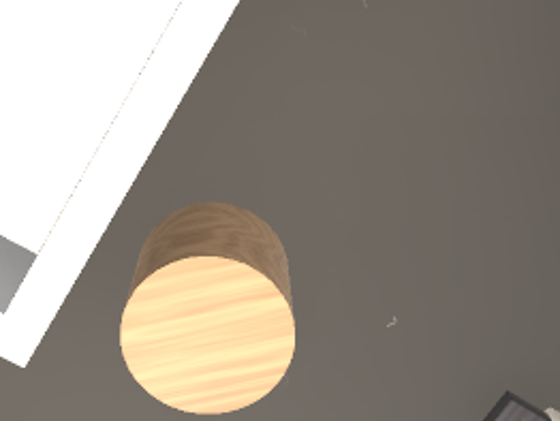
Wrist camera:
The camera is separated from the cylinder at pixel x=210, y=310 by 7 inches.
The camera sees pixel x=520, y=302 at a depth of 9 inches.
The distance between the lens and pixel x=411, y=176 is 8 inches.
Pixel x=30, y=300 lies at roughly 7 inches from the camera.
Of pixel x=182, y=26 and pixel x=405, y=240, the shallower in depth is pixel x=182, y=26.
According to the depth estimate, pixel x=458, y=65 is 8 inches from the camera.
